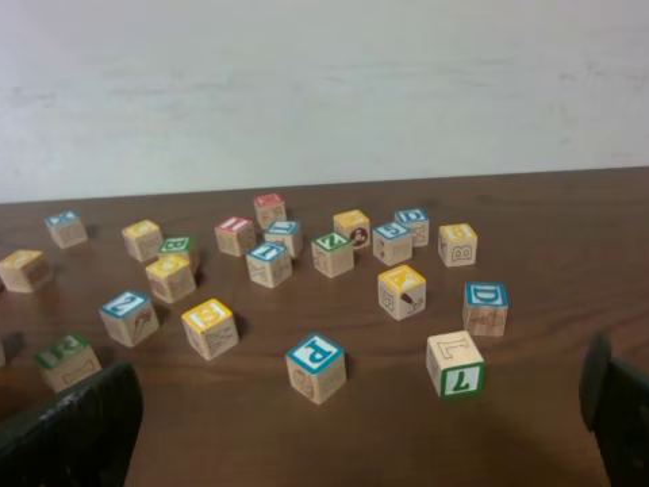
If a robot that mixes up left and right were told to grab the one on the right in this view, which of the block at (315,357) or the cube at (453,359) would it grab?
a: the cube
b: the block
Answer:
b
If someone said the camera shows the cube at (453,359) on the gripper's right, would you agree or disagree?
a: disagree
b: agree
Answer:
b
